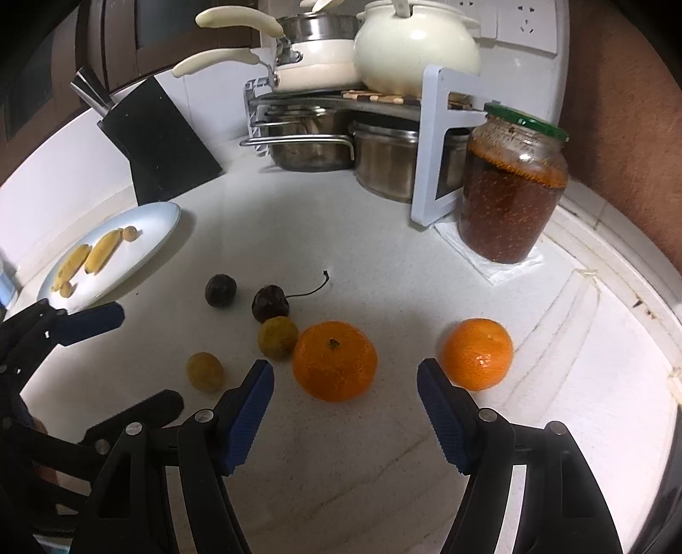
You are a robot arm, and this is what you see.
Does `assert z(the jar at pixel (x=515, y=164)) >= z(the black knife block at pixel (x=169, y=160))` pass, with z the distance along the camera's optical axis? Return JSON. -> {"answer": "no"}
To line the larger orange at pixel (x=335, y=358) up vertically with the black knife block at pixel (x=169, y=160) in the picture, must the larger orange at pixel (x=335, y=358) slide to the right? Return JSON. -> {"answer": "no"}
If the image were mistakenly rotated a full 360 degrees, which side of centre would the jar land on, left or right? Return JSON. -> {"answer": "right"}
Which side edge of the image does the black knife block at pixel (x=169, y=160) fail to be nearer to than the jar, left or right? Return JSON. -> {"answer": "right"}
